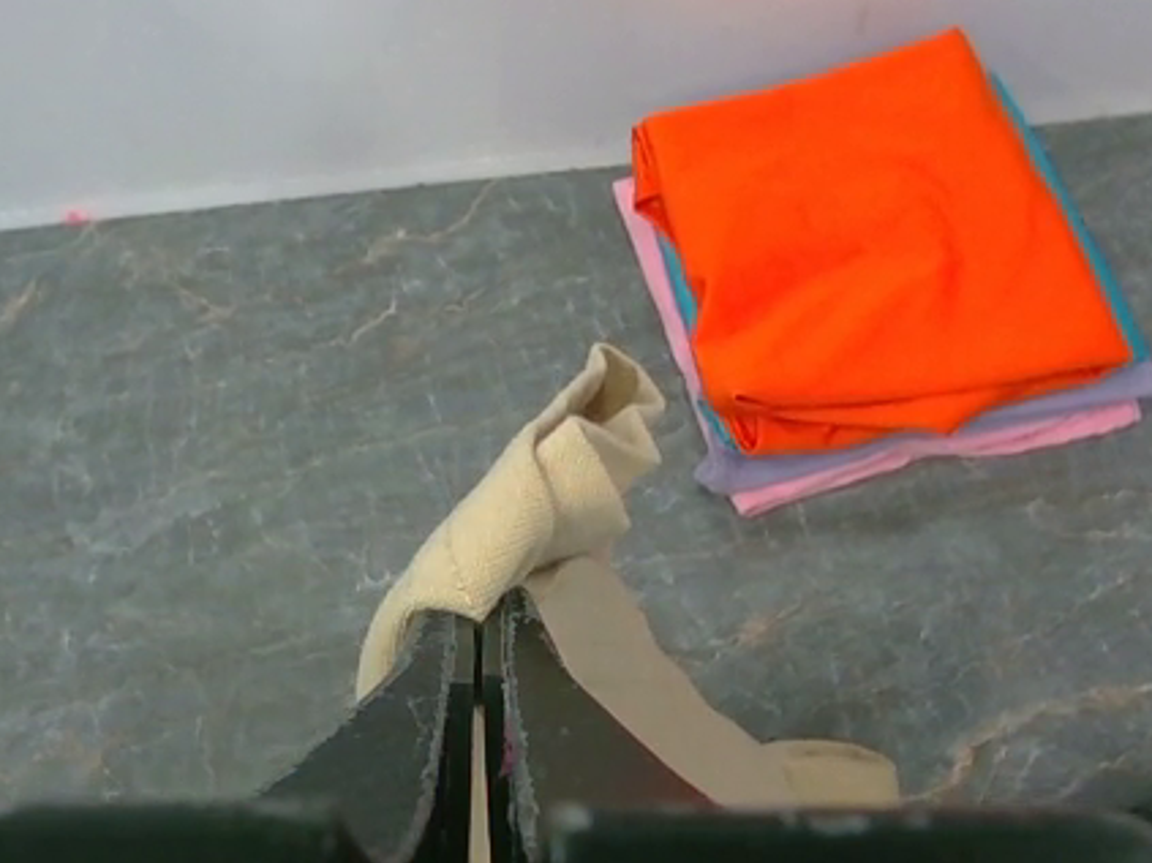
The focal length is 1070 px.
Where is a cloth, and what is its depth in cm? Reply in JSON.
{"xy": [891, 279], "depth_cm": 54.6}
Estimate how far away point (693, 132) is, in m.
0.610
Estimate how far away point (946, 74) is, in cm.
58.7
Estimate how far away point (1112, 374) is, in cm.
53.5
